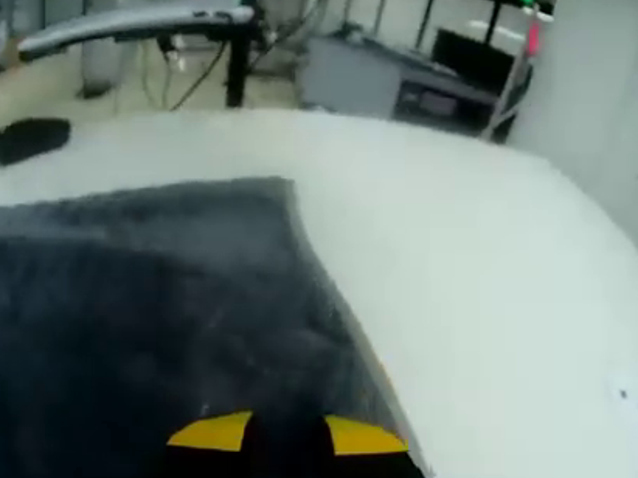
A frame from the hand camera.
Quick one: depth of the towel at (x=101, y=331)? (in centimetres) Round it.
12 cm
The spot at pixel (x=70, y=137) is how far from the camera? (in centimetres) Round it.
27 cm
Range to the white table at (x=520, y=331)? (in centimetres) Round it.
20 cm
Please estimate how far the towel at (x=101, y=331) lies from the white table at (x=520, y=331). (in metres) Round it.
0.26 m
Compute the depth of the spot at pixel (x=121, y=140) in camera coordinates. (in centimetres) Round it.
28 cm
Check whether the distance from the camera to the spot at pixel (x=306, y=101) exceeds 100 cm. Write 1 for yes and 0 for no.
1
